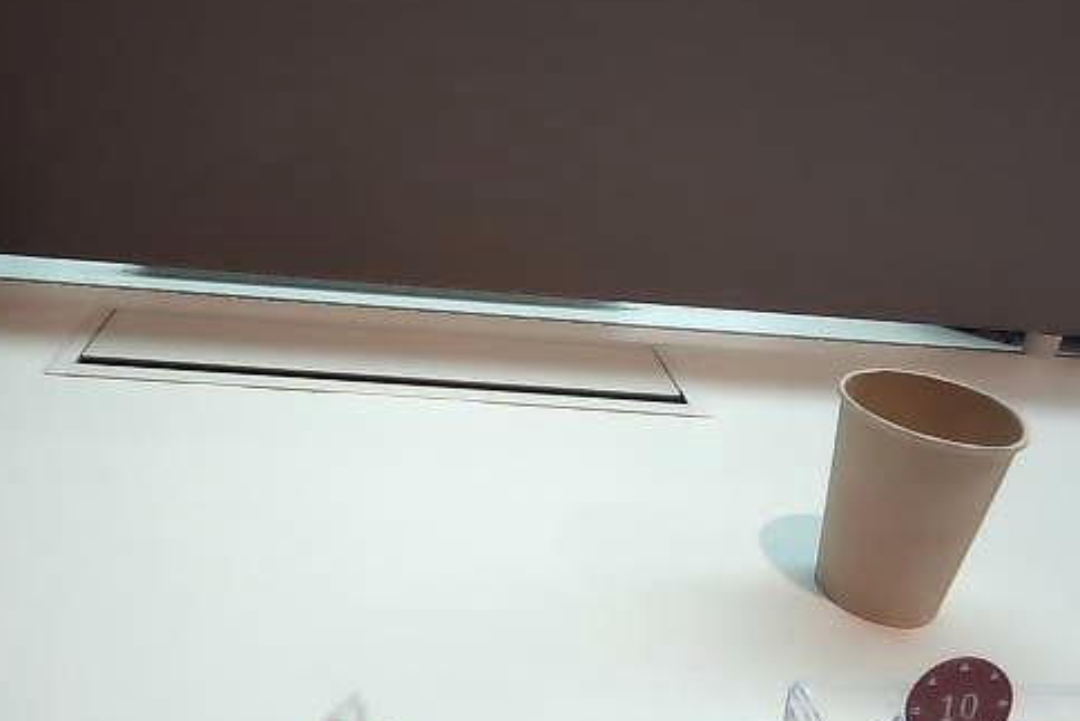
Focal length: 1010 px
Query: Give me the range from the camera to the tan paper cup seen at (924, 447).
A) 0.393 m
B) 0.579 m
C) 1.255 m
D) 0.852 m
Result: A) 0.393 m
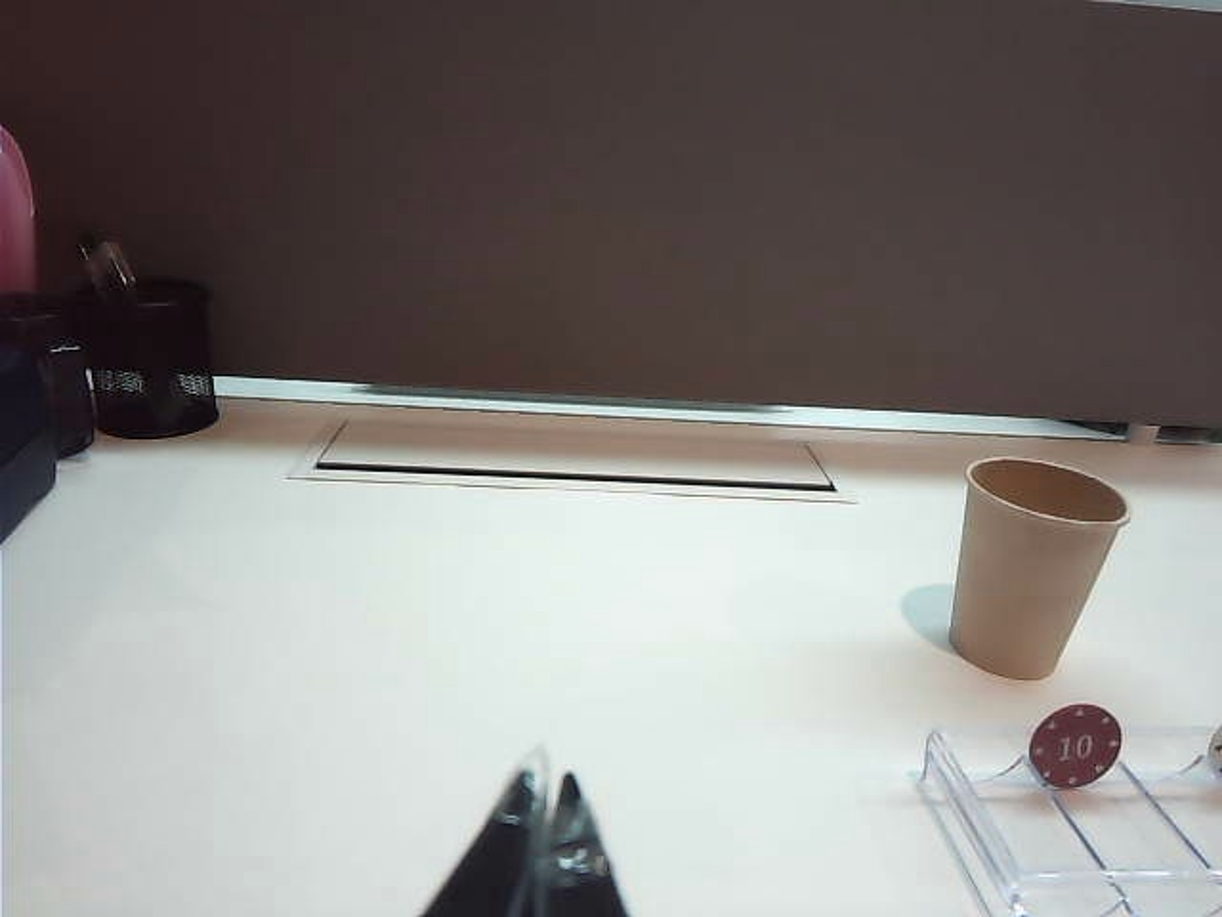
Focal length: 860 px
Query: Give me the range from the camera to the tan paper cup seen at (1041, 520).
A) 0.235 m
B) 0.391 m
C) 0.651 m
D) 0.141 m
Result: B) 0.391 m
